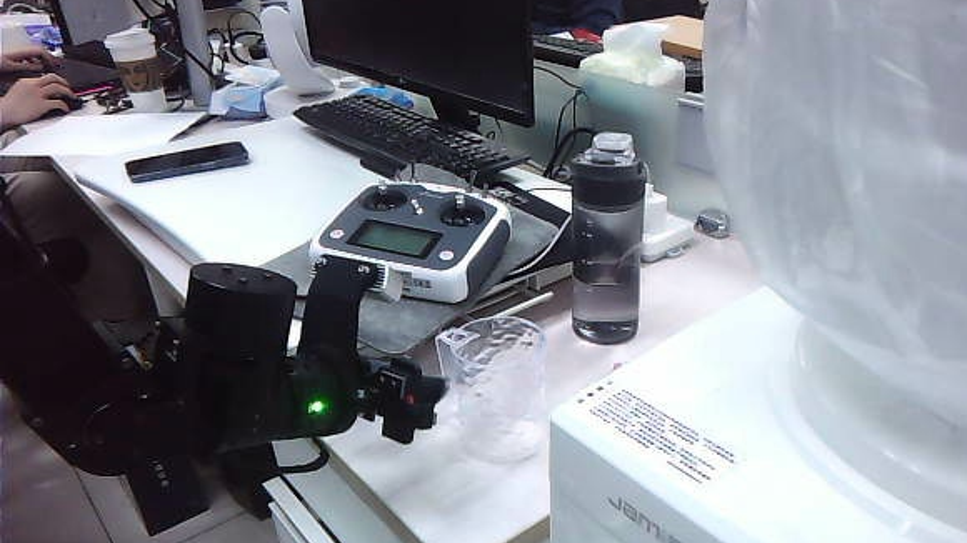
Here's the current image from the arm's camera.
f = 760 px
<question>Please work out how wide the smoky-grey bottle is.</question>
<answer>Approximately 65 mm.</answer>
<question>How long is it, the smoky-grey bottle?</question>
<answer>Approximately 207 mm.</answer>
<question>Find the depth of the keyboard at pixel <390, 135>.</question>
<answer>Approximately 1111 mm.</answer>
